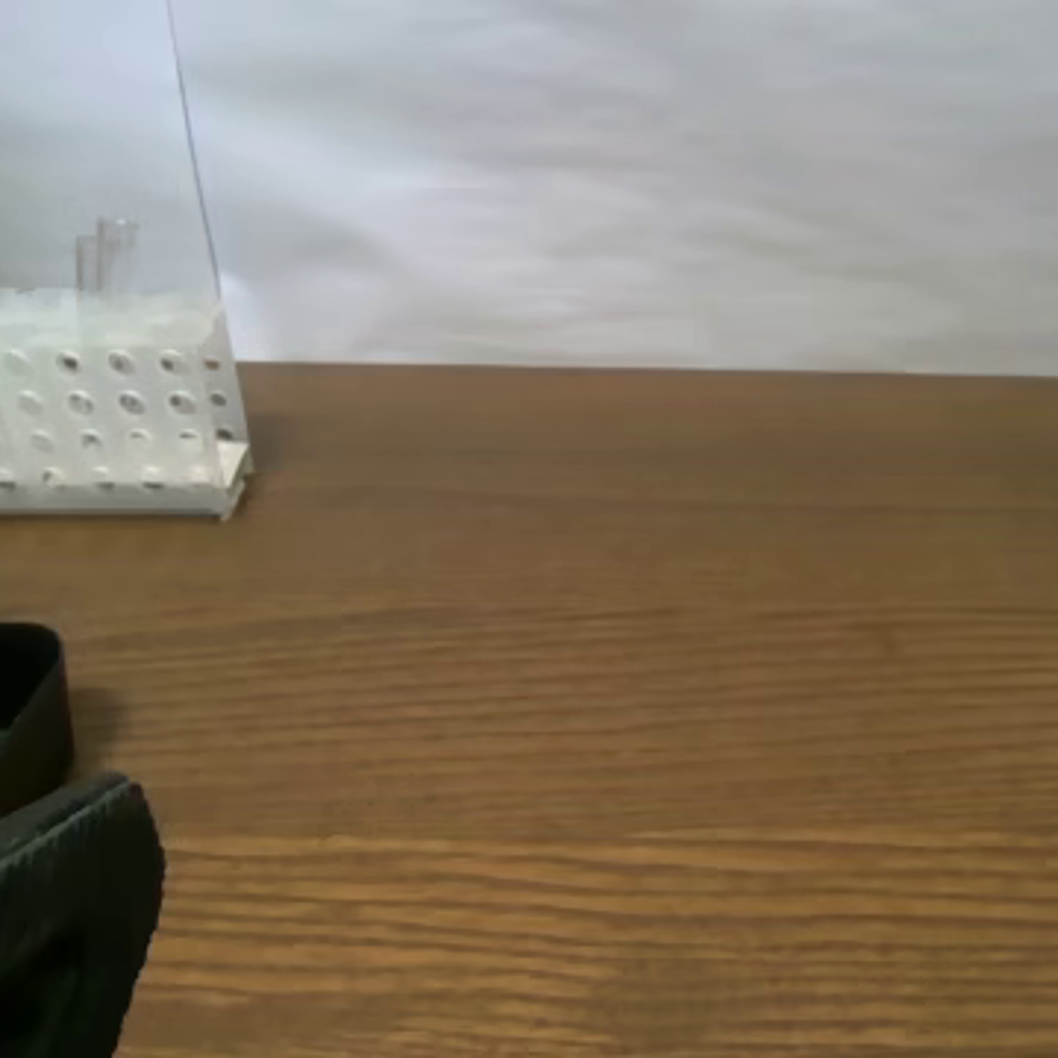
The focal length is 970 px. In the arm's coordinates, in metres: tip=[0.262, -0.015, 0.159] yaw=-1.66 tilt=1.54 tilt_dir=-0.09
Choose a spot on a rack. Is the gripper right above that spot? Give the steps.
Rack: at (10, 398)
Going straight down, the gripper lands: below the picture
Error right in the picture ≈ -0.277 m
Error up in the picture ≈ 0.326 m
Picture right, in the arm's axes = (cos(yaw), sin(yaw)) = (cos(-1.66), sin(-1.66)) = (-0.089, -0.996)
Picture up, in the arm's axes = (-sin(yaw), cos(yaw)) = (0.996, -0.089)
Move = error right * picture right + error up * picture up = -0.277 * (-0.089, -0.996) + 0.326 * (0.996, -0.089) = (0.349, 0.247) m
New position = tip + move = (0.262, -0.015) + (0.349, 0.247) = (0.611, 0.232) m
Distance to move = sqrt(0.349^2 + 0.247^2) = 0.428 m
Lined up (within 0.02 m)? 0.428 >= 0.02, so no
